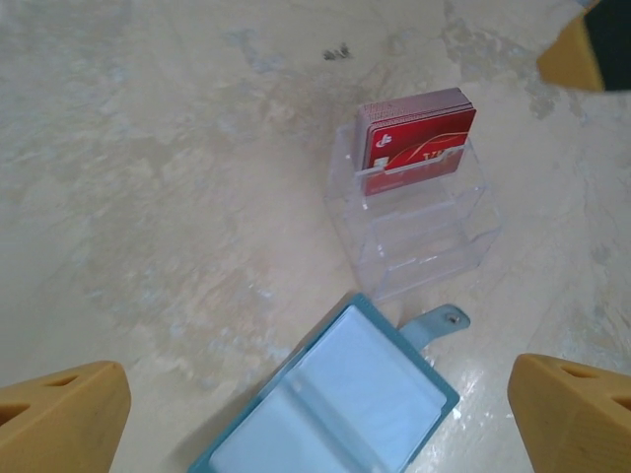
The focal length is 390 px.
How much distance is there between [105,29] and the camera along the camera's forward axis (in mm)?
325

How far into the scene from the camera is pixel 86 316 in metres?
0.245

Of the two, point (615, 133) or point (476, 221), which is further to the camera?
point (615, 133)

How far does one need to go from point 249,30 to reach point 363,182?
0.664 ft

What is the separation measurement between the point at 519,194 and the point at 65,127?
15.25 inches

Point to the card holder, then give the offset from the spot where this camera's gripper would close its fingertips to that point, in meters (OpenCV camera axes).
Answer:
(335, 399), offset (0.015, 0.075, 0.158)

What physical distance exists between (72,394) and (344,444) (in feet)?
0.681

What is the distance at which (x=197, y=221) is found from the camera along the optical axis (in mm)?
283

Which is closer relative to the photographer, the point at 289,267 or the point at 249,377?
the point at 249,377

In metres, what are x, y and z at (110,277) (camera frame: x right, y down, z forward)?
(-0.135, 0.029, 0.257)

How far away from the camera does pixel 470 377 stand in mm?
284

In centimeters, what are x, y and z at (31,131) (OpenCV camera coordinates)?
(-20.7, -7.5, 28.0)

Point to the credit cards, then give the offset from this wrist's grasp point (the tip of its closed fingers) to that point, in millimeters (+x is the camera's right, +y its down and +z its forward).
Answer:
(419, 138), offset (74, -100, 170)

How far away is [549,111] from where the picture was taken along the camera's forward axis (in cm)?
40.4

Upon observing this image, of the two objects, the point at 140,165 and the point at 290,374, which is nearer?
the point at 290,374

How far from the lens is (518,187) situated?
0.358 metres

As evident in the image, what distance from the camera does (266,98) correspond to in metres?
0.335

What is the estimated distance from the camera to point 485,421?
0.275 meters

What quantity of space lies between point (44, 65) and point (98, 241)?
0.517ft
